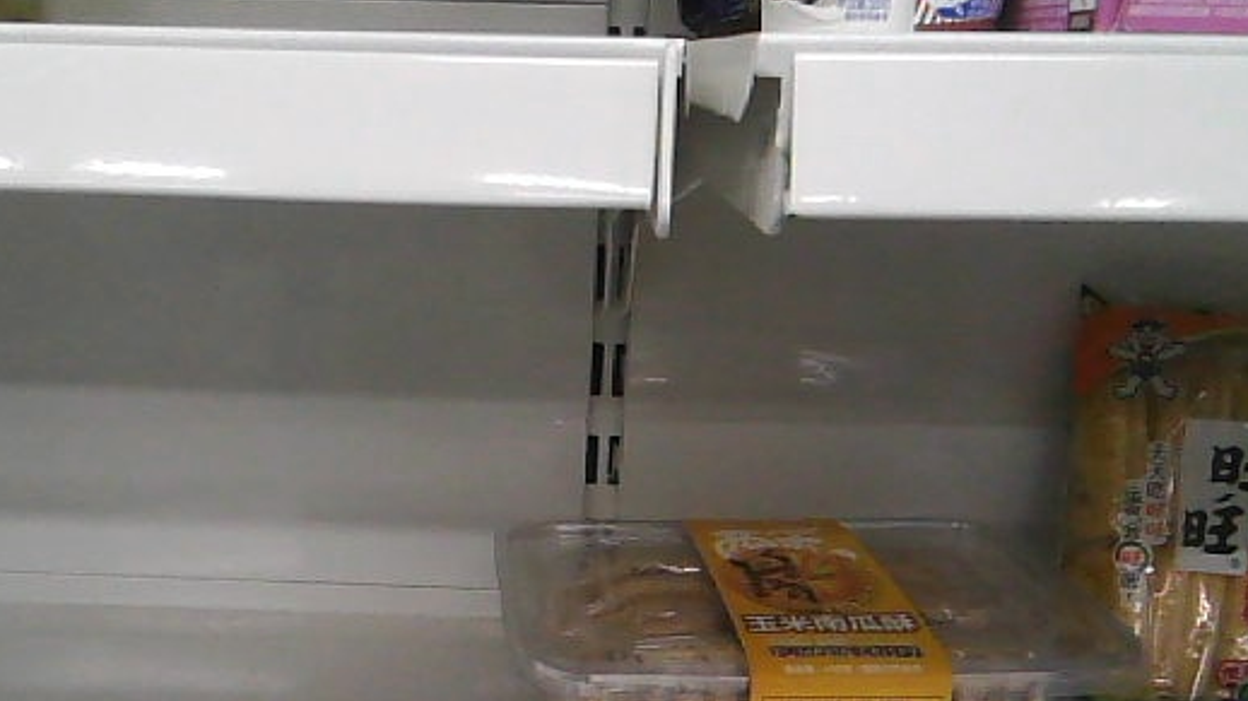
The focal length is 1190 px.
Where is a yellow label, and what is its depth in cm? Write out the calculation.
Pixel: (846, 661)
Opposite edges: (749, 687), (948, 662)
Apparent span = sqrt((948 - 749)^2 + (687 - 662)^2) = 201 px
Actual span: about 7.5 cm
Depth = focal length * actual span / apparent span = 1190 * 7.5 / 201 = 44.4 cm
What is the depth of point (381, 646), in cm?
62.1
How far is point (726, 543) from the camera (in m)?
0.536
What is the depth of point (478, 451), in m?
0.629
